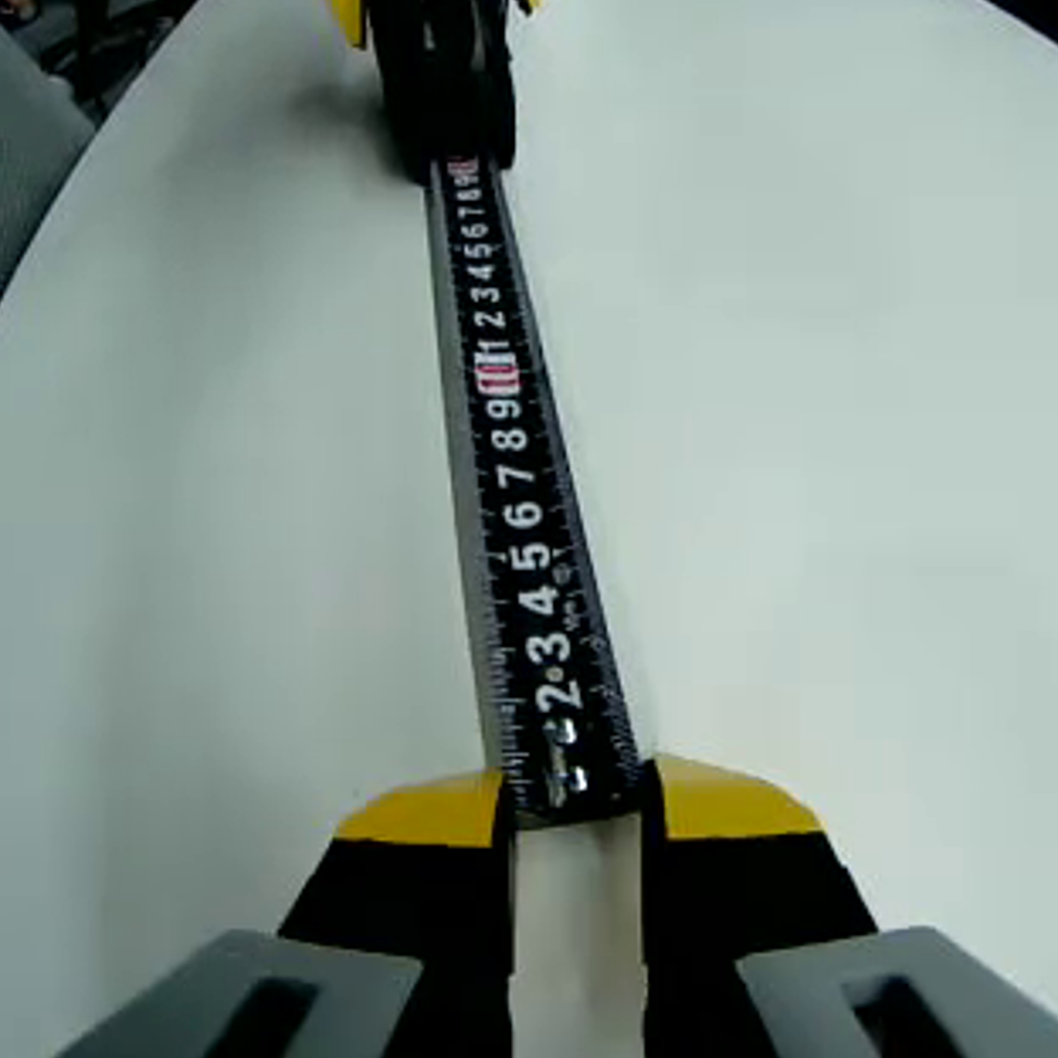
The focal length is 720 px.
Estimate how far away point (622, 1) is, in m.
0.345
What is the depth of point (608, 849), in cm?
11.8
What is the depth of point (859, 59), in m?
0.299
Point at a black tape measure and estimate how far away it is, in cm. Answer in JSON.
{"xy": [547, 669], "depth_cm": 13.1}
